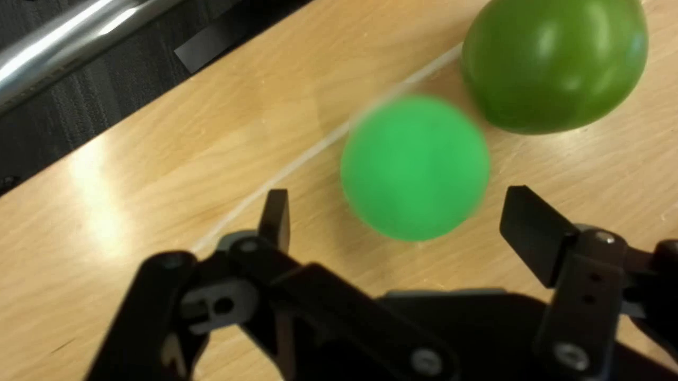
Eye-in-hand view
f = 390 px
Tell me the distance from the viewpoint to the surface at 598,306. Measure in centimetres. A rough figure will do. Just the number. 8
What is the true 3D distance from the surface at 177,313 to the surface at 179,148? Measure in centimetres. A rough figure will do. Just the number. 12
The surface at 157,212 vs the surface at 479,99: is the first one nearer the camera? No
Under 30 centimetres from the camera, the surface at 179,148? Yes
is the surface at 177,313 nearer to camera compared to the surface at 368,59 Yes
Give the depth of the surface at 384,344 relative to the camera. Measure in centimetres. A rough figure will do. Just the number. 7
